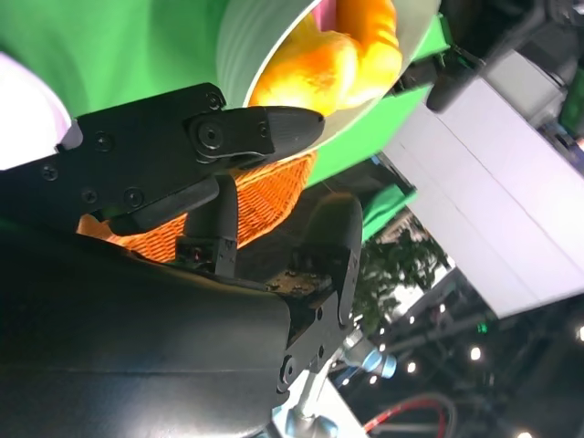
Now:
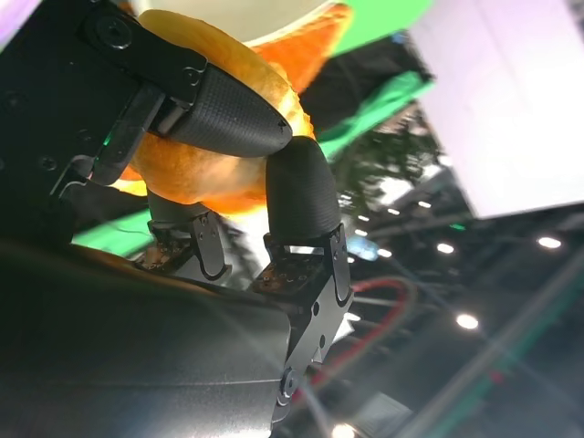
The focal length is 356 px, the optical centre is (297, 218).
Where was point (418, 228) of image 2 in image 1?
[440, 335]
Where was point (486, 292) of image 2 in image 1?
[536, 401]
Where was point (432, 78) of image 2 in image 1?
[414, 190]
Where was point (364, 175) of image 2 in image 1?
[374, 286]
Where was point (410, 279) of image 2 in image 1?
[445, 395]
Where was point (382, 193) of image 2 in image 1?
[396, 303]
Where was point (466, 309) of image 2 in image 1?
[519, 425]
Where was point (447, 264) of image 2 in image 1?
[483, 371]
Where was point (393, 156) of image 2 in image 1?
[400, 263]
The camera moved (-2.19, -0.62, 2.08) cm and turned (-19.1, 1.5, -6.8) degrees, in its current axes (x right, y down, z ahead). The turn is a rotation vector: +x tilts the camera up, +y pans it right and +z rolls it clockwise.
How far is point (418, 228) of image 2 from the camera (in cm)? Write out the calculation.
Match in image 1: (440, 335)
Lens distortion: small
Corrected for the turn = (440, 335) rotated by (19.1, -1.5, 6.8) degrees = (415, 226)
Disparity in x = 415 − 418 = -3 px, too small to triangulate
Depth ≈ 534.8 cm
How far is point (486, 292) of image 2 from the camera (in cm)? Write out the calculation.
Match in image 1: (536, 401)
Lens distortion: small
Corrected for the turn = (536, 401) rotated by (19.1, -1.5, 6.8) degrees = (484, 290)
Disparity in x = 484 − 486 = -2 px, too small to triangulate
Depth ≈ 376.9 cm
